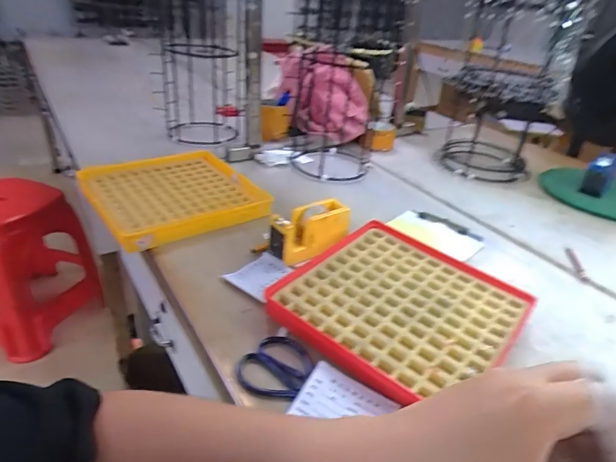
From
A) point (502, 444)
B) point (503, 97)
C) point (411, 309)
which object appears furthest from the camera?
point (503, 97)

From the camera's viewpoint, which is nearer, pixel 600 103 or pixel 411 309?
pixel 411 309

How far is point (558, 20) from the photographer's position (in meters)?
0.804

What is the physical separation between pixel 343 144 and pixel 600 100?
2.451 ft

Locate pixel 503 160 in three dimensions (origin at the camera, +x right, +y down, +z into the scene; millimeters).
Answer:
(483, -175, 1055)

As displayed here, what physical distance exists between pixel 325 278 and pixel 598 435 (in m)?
0.404

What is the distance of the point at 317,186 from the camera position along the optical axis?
0.905m

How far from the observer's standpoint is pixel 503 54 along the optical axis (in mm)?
865

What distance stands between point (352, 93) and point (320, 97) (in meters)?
0.086

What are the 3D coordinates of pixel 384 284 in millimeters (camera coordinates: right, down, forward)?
(105, 74, 583)

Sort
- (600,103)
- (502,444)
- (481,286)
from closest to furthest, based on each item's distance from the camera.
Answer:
(502,444)
(481,286)
(600,103)

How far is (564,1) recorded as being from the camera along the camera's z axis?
779 millimetres

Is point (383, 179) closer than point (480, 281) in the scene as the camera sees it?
No

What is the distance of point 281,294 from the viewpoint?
53.4 cm

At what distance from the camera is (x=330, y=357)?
476 millimetres

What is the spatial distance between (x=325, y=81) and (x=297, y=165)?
0.248 metres

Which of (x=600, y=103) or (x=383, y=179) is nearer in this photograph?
(x=383, y=179)

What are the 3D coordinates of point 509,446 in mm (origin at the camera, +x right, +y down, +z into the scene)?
(83, 89, 176)

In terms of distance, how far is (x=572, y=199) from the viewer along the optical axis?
944 mm

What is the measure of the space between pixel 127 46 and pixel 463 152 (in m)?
1.469

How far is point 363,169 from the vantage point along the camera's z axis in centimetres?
95.2

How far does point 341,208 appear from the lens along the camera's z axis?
0.656 m

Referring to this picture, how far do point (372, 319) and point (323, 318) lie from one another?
61 mm
